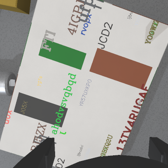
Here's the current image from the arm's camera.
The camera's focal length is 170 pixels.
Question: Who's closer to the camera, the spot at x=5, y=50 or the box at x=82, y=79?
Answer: box at x=82, y=79

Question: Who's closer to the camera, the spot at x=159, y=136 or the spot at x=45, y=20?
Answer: spot at x=45, y=20

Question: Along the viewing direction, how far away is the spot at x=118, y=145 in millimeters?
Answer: 215

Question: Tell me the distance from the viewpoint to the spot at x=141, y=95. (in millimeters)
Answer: 201

